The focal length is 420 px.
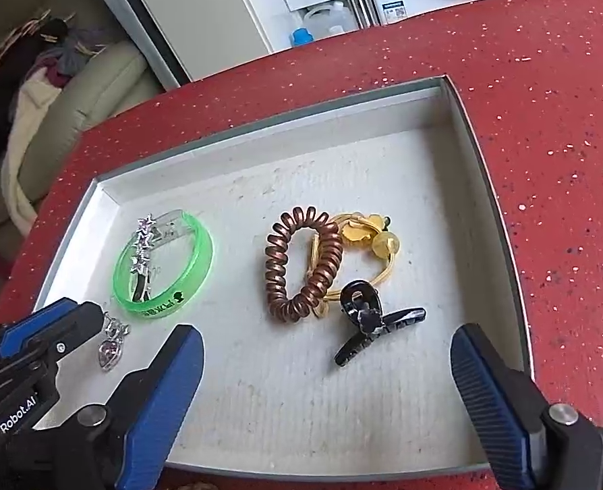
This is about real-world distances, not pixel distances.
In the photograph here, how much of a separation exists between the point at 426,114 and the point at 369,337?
14.7cm

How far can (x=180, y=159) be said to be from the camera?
0.295 meters

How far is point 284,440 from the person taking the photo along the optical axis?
0.170 metres

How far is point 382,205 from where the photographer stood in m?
0.227

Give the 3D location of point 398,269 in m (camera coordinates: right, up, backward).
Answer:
(0.047, -0.012, -0.199)

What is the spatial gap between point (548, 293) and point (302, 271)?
0.125 metres

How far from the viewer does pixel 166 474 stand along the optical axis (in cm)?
18.1

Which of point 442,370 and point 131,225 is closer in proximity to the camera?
point 442,370

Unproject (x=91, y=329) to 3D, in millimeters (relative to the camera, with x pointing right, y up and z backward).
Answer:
(-115, -47, -202)

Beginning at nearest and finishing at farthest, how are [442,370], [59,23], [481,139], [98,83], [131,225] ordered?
[442,370] → [481,139] → [131,225] → [98,83] → [59,23]

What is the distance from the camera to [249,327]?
0.213 meters

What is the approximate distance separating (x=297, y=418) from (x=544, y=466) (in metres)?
0.128

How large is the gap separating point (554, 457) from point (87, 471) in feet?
0.286

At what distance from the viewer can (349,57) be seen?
1.138ft

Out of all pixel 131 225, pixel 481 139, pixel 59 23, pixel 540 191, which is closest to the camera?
pixel 540 191

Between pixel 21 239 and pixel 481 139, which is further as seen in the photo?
pixel 21 239

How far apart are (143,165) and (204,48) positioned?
0.836 meters

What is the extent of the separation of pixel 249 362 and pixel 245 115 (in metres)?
0.228

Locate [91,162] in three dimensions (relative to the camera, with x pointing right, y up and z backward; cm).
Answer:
(-24.8, 9.3, -43.7)

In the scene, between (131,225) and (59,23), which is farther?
(59,23)

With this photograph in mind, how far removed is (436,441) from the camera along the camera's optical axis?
146 millimetres

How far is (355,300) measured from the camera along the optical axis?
6.95 inches

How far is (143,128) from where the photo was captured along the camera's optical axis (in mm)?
428
